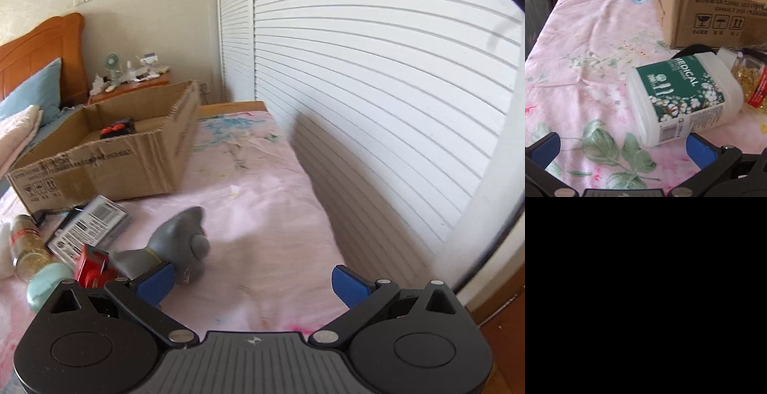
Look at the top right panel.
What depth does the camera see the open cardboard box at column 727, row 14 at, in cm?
20.2
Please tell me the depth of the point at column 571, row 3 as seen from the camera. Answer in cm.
31.1
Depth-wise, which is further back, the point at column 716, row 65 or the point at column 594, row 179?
point at column 716, row 65
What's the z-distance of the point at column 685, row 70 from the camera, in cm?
15.3
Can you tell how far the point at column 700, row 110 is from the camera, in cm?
13.5
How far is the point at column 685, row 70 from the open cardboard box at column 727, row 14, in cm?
10.9
